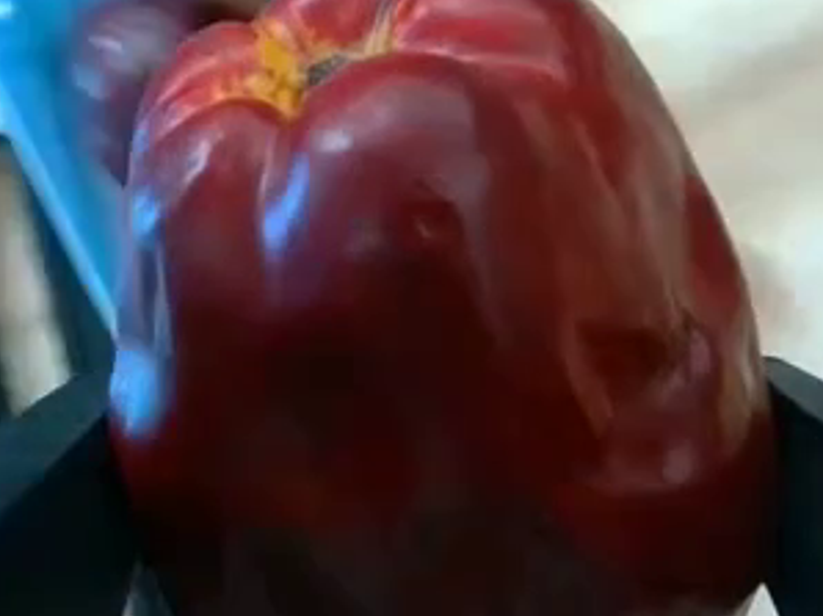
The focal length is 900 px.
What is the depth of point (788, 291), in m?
0.267
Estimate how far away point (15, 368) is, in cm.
33.2
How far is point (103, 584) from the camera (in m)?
0.085
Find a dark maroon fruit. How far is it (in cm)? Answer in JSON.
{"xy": [434, 330], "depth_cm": 7.2}
